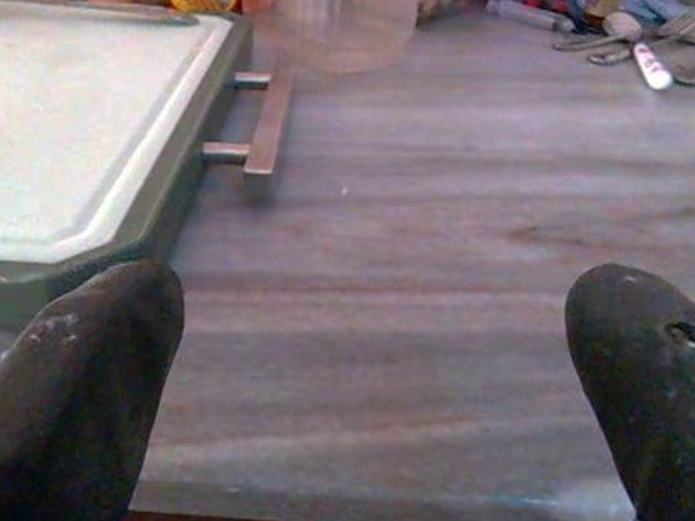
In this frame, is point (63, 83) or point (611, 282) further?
point (63, 83)

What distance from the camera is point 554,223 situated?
246 mm

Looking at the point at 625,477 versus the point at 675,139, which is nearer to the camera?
the point at 625,477

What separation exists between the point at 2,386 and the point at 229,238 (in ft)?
0.50

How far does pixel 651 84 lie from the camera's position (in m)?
0.41

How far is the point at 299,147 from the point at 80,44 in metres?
0.14

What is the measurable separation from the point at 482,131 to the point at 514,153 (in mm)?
26

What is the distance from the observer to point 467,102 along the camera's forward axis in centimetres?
35.2

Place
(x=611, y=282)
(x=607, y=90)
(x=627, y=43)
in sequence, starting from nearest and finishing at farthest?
1. (x=611, y=282)
2. (x=607, y=90)
3. (x=627, y=43)

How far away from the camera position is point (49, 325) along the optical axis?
0.07 meters

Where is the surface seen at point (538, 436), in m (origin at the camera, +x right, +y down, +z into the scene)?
(0.048, 0.044, 0.156)

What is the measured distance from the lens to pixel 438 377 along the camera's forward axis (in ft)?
0.56

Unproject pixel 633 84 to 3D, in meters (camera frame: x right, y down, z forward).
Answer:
(0.188, -0.116, 0.410)

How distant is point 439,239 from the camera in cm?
22.7

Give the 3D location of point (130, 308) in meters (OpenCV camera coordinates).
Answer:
(-0.029, 0.006, 0.081)

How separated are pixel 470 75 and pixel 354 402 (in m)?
0.29

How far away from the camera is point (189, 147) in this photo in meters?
0.23

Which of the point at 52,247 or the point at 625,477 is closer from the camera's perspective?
the point at 625,477

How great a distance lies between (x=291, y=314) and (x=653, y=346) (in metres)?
0.12

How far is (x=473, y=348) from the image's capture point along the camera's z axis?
0.594 feet

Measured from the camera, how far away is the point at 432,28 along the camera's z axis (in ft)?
1.55

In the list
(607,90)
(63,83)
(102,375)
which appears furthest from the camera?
(607,90)
